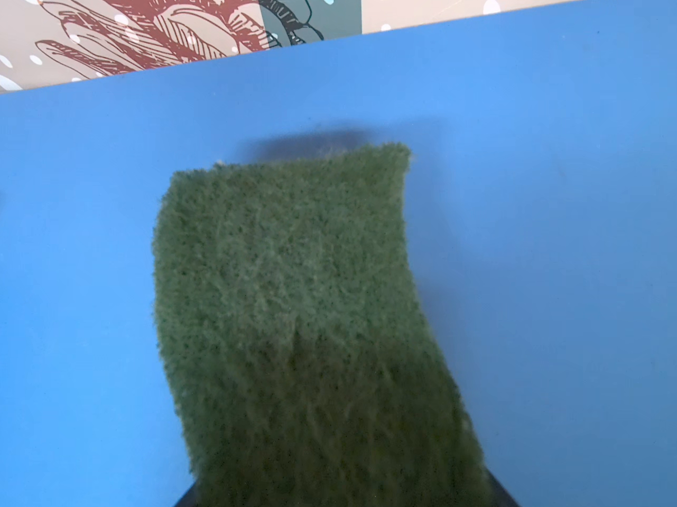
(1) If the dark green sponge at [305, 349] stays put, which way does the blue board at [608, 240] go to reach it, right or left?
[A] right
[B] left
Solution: [B] left
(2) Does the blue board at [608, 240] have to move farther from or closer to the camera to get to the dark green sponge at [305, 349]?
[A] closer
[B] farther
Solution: [A] closer
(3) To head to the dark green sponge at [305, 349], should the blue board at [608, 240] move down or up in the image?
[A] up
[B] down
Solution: [B] down
